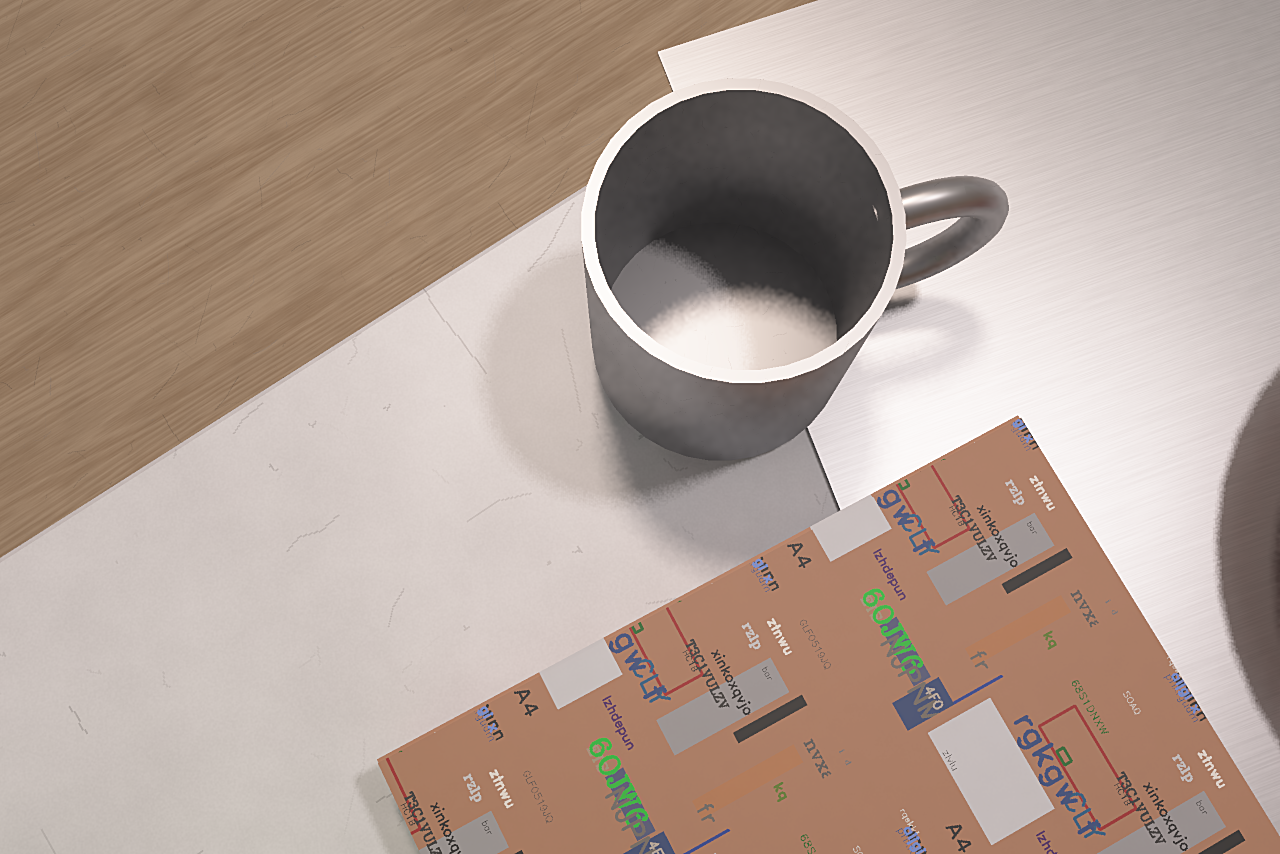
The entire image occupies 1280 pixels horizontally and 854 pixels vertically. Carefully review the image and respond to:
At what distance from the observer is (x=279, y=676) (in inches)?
13.81

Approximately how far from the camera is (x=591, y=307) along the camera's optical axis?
0.31 meters

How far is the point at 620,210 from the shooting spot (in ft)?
1.08

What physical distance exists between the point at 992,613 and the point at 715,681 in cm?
7.4

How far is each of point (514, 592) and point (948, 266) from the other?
151 millimetres

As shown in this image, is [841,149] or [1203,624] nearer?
[841,149]

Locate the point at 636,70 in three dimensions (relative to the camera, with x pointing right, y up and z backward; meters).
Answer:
(-0.003, 0.301, -1.068)

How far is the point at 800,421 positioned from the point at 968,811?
0.354 feet

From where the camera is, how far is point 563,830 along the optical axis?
0.31m

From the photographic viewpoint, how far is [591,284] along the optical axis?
0.952ft

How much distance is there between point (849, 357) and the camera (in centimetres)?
29.8

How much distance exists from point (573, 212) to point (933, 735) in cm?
18.2

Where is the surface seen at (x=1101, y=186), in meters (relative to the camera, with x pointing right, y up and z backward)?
(0.140, 0.073, -0.384)

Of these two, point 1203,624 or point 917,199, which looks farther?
point 1203,624

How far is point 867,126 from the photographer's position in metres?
0.39

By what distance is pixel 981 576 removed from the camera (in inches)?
12.94

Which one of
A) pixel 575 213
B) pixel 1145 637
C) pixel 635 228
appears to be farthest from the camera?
pixel 575 213

